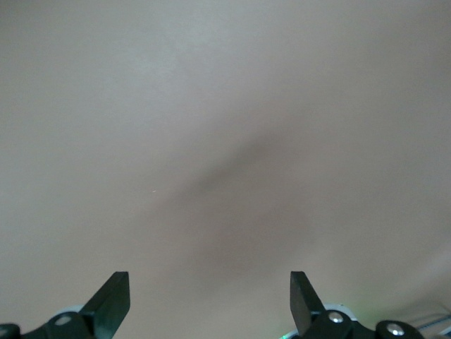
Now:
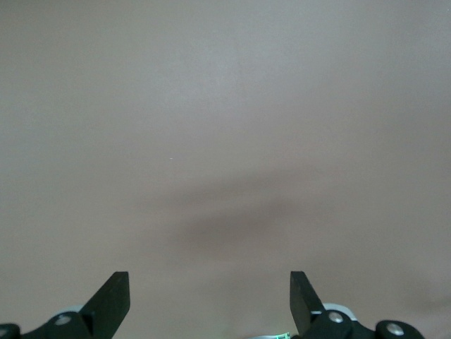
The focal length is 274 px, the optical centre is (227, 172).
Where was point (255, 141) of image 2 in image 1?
[232, 137]
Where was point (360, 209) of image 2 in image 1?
[368, 160]
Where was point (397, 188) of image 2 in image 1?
[399, 123]
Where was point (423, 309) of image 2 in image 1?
out of view
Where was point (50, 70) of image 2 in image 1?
out of view
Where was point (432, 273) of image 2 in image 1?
out of view
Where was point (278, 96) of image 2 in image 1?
[237, 79]
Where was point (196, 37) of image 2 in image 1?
[118, 52]
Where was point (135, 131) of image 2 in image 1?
[102, 180]
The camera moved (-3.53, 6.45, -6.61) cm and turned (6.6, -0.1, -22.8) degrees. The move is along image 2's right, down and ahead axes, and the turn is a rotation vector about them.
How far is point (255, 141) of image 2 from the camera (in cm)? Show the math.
Match in image 1: (232, 137)
Lens distortion: small
With the camera's turn undone = (232, 137) rotated by (-6.6, 0.1, 22.8) degrees = (239, 173)
Disparity in y = 173 - 141 = 32 px
Pixels from centre = 173 - 172 = 1 px
Depth = (focal length * move down - pixels from centre * move ahead) / disparity = (274 * 6.45 - 1 * (-6.61)) / 32 = (1767.3 - (-6.61)) / 32 = 1773.91 / 32 = 55.4 cm
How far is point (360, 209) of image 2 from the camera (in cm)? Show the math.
Match in image 1: (368, 160)
Lens distortion: small
With the camera's turn undone = (368, 160) rotated by (-6.6, 0.1, 22.8) degrees = (358, 247)
Disparity in y = 247 - 209 = 38 px
Pixels from centre = 247 - 172 = 75 px
Depth = (focal length * move down - pixels from centre * move ahead) / disparity = (274 * 6.45 - 75 * (-6.61)) / 38 = (1767.3 - (-495.75)) / 38 = 2263.05 / 38 = 59.6 cm
